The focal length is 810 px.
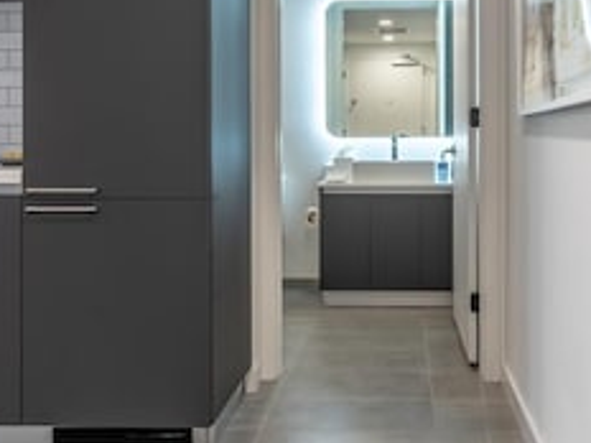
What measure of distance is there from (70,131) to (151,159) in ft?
0.94

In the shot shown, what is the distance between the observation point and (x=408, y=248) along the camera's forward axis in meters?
5.10

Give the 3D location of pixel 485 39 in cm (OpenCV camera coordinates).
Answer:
(82, -79, 338)

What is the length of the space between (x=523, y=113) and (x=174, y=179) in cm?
120

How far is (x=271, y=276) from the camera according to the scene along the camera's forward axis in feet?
11.8

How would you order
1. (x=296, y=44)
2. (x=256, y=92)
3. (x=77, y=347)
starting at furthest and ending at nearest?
1. (x=296, y=44)
2. (x=256, y=92)
3. (x=77, y=347)

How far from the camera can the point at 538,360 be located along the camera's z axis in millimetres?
2552

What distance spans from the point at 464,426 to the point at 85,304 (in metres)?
1.42

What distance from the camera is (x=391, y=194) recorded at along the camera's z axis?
5.03 meters

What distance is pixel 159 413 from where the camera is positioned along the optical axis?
2.83m

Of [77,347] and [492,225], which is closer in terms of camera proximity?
[77,347]

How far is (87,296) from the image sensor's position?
2.81m

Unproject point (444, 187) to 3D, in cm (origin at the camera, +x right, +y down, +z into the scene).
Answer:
(94, -22, 502)

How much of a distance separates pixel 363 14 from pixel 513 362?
3154 millimetres

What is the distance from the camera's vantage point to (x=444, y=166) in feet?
17.6

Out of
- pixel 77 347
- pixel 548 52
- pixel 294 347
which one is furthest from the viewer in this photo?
pixel 294 347

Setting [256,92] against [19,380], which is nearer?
[19,380]

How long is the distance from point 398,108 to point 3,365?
348 cm

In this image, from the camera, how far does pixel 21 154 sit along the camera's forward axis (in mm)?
3061

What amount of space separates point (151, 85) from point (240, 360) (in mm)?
1207

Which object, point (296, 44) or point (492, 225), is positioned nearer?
point (492, 225)

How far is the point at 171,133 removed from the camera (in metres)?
2.72

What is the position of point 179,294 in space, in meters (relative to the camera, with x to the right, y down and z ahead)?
(-0.37, 0.23, 2.78)
